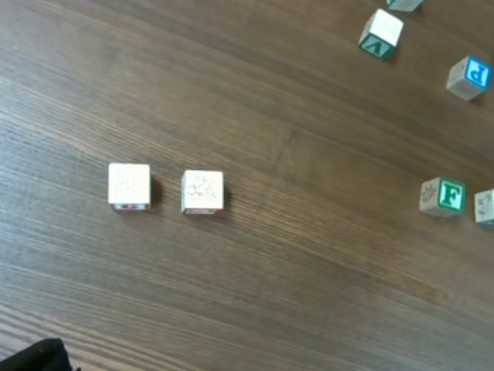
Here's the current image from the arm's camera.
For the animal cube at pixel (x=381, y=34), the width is 0.04 m.
